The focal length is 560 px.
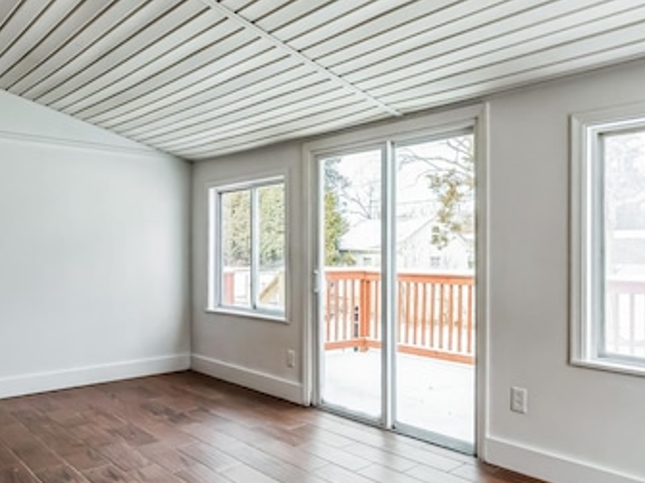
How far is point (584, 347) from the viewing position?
9.59ft

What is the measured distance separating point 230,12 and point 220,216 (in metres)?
3.17

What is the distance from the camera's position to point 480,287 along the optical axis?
3362mm

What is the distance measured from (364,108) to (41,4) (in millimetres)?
1990

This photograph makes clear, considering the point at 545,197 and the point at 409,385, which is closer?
the point at 545,197

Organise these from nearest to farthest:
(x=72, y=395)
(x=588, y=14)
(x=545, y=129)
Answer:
(x=588, y=14) → (x=545, y=129) → (x=72, y=395)

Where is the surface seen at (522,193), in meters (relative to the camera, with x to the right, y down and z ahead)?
(1.14, -0.27, 3.18)

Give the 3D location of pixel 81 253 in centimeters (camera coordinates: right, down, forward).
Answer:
(-219, 11, 522)

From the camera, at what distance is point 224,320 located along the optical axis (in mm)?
5534

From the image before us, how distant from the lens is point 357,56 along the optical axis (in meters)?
3.08

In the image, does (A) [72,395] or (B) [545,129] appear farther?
(A) [72,395]

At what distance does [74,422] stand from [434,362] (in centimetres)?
318

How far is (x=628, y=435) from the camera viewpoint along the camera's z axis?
2725 millimetres

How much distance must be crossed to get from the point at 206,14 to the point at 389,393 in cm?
270

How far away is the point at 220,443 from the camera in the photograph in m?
3.66

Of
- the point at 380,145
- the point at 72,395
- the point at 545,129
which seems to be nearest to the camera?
the point at 545,129

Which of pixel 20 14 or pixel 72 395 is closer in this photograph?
pixel 20 14

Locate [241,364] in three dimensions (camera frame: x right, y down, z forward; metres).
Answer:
(-0.75, 1.15, 5.29)

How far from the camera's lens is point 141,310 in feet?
18.5

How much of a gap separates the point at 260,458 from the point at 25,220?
9.93ft

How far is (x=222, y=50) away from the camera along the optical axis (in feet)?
10.8

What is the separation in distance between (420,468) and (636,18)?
253 centimetres

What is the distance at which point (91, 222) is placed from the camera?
17.3ft
